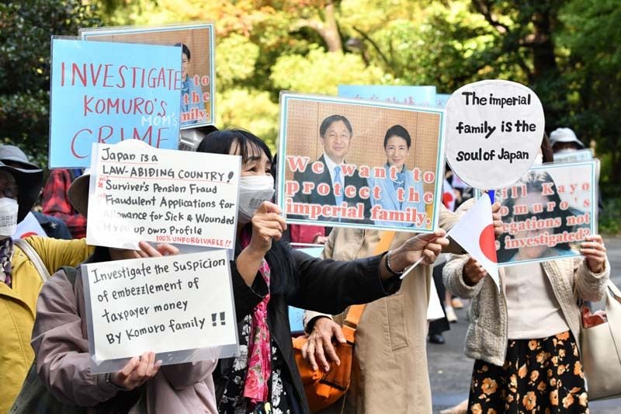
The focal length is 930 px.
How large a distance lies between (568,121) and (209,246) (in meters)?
19.7

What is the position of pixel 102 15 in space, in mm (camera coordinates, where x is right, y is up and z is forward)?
(-2533, 2329, 11352)

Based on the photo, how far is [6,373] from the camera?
3.45 meters

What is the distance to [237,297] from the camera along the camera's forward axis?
2.93 meters

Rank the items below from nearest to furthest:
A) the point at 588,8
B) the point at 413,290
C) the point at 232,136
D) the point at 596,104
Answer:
the point at 232,136 < the point at 413,290 < the point at 588,8 < the point at 596,104

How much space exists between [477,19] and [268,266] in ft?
63.6

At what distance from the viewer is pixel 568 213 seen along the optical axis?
418cm

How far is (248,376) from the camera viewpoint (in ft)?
10.00

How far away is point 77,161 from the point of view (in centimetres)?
367

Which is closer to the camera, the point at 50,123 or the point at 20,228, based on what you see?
the point at 50,123

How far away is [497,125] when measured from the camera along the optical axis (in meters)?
3.76

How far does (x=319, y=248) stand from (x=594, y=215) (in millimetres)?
1298

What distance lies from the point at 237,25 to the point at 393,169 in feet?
63.6

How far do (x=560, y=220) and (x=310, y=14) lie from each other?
68.1 ft

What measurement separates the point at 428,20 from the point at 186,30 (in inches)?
697

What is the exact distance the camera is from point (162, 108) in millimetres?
3816

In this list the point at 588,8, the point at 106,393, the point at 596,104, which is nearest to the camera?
the point at 106,393

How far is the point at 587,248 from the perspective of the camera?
4.16 metres

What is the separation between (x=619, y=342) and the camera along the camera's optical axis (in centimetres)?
465

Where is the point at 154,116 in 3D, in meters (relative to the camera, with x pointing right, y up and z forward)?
(-0.64, 0.37, 3.81)

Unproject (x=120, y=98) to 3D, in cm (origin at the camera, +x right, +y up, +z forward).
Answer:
(-77, 44, 376)

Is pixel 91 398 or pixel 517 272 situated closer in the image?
pixel 91 398

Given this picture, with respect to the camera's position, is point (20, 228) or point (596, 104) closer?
point (20, 228)
